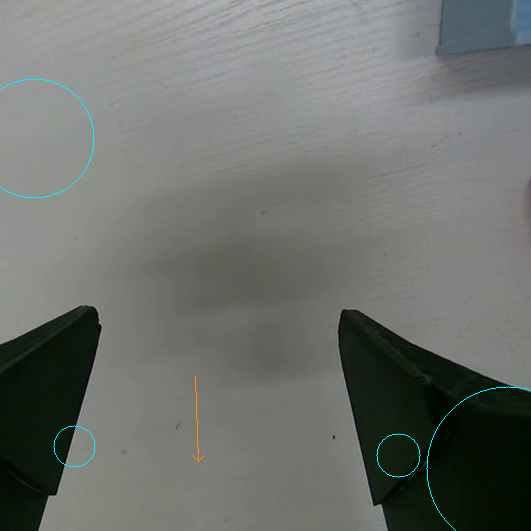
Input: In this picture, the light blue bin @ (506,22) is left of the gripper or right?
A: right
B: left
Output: A
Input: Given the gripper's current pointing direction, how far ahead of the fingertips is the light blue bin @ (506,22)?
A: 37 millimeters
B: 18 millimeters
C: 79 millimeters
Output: C
